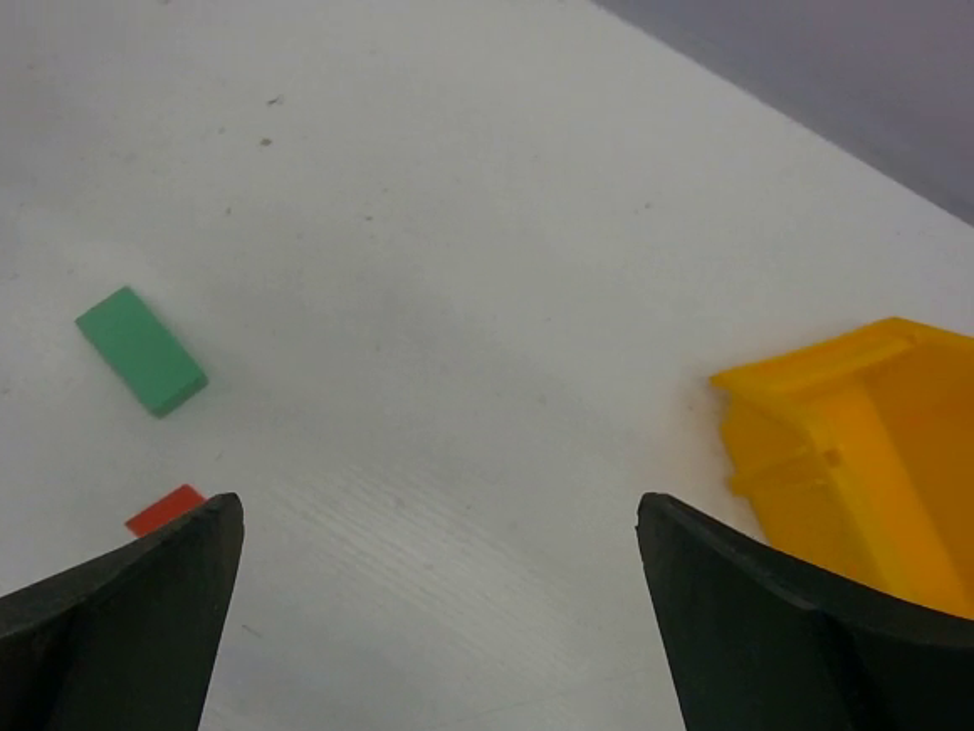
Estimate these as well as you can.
- If the image is split into two equal columns numbered 0 and 1 from the right, which holds the green block at (x=121, y=326), column 1 or column 0?
= column 1
- Of two statements, 'the green block at (x=121, y=326) is left of the centre' and 'the green block at (x=121, y=326) is right of the centre', which is false, the first or the second?
= the second
